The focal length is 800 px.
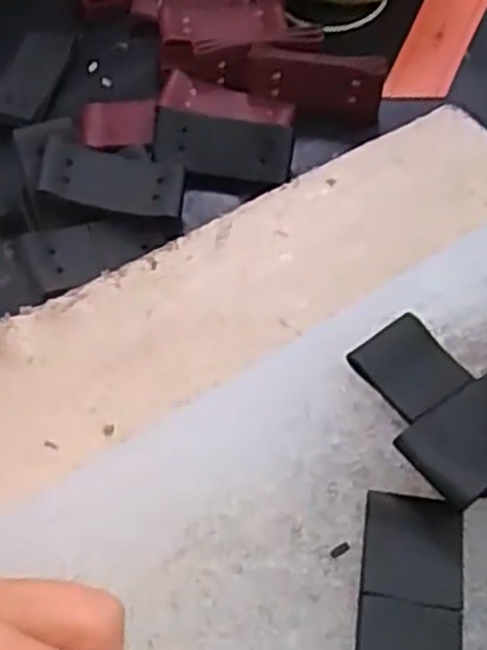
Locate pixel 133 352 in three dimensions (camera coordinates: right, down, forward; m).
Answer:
(-0.040, 0.010, 0.291)

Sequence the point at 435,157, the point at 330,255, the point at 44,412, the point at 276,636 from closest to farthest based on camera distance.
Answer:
the point at 276,636 → the point at 44,412 → the point at 330,255 → the point at 435,157

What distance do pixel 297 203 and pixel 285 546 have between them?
0.505ft

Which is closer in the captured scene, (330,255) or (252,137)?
(330,255)

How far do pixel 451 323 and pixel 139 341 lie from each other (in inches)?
4.34

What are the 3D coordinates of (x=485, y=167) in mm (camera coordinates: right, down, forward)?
(101, -66, 345)

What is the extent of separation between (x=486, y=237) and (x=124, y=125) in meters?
0.18

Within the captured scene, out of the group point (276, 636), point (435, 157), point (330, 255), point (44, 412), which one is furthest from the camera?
point (435, 157)

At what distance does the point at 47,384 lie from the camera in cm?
28.5

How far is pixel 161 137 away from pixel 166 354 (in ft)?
0.41

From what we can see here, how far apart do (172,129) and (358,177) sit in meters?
0.09

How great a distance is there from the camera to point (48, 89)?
0.40 metres

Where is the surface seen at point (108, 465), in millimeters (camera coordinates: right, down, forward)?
(-43, 45, 252)

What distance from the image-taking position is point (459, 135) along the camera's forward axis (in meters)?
0.36

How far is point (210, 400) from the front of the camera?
263 mm

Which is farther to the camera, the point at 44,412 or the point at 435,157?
the point at 435,157

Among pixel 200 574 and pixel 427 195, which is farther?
pixel 427 195

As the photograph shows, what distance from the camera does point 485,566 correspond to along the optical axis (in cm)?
22.9

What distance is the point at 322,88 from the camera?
38.6 centimetres

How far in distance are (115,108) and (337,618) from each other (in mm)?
270

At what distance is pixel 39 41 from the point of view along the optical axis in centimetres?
41.9

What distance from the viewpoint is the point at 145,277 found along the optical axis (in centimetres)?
31.2

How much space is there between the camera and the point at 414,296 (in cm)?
27.9
